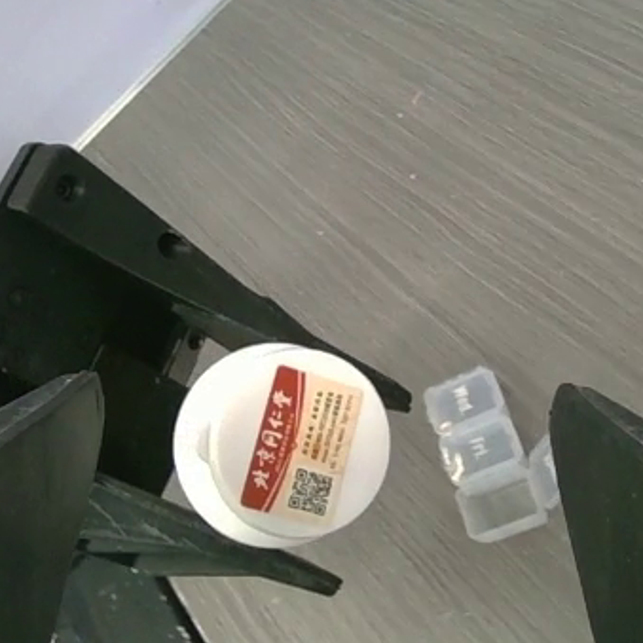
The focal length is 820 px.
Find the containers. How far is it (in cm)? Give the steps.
Location: (484, 458)
Opposite edges: (467, 373), (522, 530)
Size in the image = √((522 − 467)² + (530 − 373)²) = 166 px
Actual size ≈ 8.6 cm
Depth = focal length × actual size ÷ size in the image = 820 × 8.6 ÷ 166 = 42.5 cm
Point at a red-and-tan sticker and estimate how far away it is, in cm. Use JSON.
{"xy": [281, 444], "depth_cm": 16.9}
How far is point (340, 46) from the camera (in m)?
0.637
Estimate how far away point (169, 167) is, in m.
0.661
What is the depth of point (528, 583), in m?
0.406
